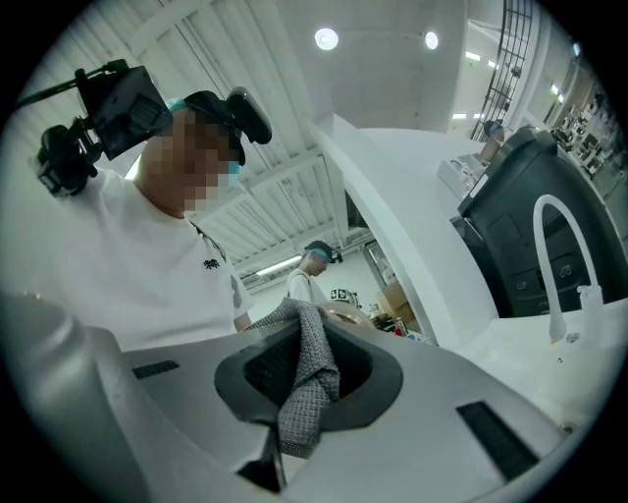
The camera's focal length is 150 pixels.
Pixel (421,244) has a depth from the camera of 54 centimeters.
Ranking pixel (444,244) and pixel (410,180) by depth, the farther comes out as pixel (410,180).
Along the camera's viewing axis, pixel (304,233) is 313 centimeters out.
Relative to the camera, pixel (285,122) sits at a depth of 128 centimeters.
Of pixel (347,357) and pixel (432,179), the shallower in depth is pixel (347,357).
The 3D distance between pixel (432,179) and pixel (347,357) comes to 245 centimeters.
